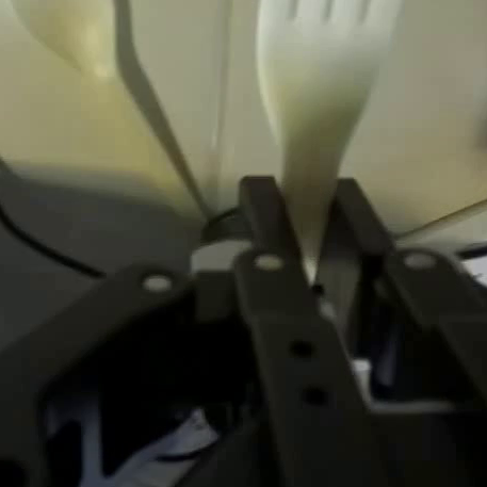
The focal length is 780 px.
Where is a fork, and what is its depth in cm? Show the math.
Position in the image: (322, 31)
Edge pixels: (257, 55), (374, 83)
Span in pixels = √((374 − 257)² + (83 − 55)²) = 120 px
True span ≈ 2.5 cm
Depth = focal length × true span ÷ span in pixels = 780 × 2.5 ÷ 120 = 16.2 cm
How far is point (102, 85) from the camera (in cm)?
29.6
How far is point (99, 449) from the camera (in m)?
0.109
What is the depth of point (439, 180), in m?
0.326
